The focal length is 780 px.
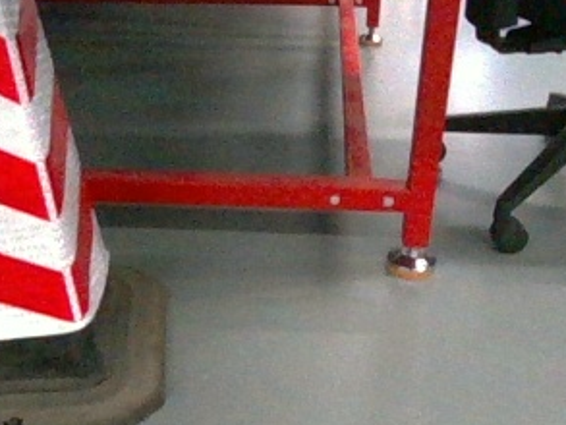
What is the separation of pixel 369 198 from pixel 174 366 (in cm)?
39.4

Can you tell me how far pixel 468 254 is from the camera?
1295mm

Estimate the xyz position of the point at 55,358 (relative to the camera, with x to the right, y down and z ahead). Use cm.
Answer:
(-27.6, 17.7, 92.0)

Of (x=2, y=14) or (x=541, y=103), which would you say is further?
(x=541, y=103)

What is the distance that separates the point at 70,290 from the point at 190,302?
286mm

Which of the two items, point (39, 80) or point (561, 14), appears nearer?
point (39, 80)

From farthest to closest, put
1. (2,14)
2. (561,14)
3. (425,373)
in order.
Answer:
(561,14)
(425,373)
(2,14)

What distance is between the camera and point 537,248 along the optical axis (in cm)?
132.0

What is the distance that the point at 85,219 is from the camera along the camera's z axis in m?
0.980

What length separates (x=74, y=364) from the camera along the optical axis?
928 millimetres

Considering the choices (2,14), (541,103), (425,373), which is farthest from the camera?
(541,103)

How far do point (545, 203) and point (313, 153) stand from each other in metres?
0.478

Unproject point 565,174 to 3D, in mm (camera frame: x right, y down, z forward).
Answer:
(572, -74, 1596)

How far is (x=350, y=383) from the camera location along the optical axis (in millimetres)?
996

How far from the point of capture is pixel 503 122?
1.527 m

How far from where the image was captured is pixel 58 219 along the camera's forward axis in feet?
2.856

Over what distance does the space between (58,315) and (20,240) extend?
0.334ft

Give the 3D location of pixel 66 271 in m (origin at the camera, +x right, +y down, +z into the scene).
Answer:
(-0.250, 0.069, 0.887)

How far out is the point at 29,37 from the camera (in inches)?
33.46

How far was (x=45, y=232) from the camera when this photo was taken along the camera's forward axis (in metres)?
0.868

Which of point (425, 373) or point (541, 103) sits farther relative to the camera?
point (541, 103)

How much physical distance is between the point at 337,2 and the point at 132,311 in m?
1.527

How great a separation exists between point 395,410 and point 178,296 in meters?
0.387
